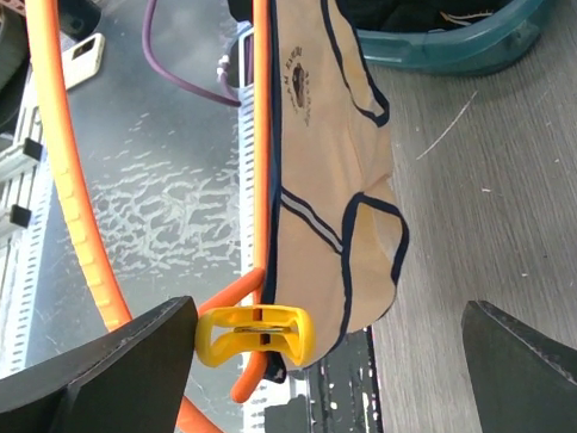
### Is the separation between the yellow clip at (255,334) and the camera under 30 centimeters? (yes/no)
yes

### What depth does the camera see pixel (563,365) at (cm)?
Looks like 8.7 centimeters.

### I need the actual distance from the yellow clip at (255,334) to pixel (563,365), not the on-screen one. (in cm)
That's roughly 8.2 centimeters.

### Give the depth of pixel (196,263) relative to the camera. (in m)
I'd estimate 0.556 meters.

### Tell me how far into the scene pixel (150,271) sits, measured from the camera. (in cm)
59.1 centimeters.

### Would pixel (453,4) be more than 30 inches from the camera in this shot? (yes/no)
no

